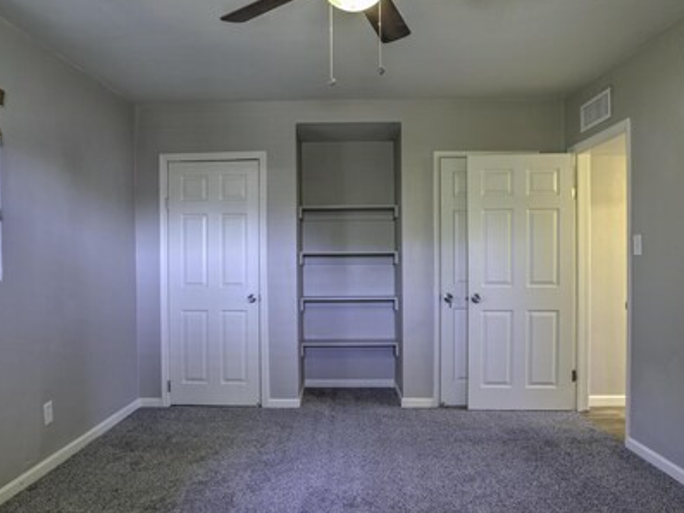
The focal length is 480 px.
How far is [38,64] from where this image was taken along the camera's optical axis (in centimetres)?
275

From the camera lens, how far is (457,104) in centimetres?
396

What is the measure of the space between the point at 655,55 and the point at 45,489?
4123 millimetres

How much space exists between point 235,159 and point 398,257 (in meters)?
1.59

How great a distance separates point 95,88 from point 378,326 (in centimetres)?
305

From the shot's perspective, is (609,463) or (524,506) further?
(609,463)

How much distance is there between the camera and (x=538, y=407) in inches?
148

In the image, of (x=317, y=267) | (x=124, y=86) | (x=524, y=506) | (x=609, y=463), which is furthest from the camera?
(x=317, y=267)

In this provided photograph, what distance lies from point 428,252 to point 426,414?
1.29 metres

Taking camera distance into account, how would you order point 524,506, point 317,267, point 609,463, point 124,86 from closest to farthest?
point 524,506 → point 609,463 → point 124,86 → point 317,267

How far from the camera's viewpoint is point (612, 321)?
12.9 ft

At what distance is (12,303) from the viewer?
97.0 inches

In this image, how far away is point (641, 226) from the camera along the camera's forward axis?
117 inches

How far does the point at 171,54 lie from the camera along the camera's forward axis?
2.97 metres

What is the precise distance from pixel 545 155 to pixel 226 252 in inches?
104

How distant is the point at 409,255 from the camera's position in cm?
396

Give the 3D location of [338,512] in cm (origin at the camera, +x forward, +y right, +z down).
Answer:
(224, -2, 122)

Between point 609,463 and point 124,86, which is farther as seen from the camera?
point 124,86

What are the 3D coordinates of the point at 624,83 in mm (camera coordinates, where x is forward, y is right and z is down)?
(3166, 1796, -1094)

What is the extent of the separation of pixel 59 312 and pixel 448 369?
2.84 m

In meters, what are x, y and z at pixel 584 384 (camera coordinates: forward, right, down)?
(3.77, 1.90, 1.01)

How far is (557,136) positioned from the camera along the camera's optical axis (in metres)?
3.98

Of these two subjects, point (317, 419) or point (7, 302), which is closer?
point (7, 302)
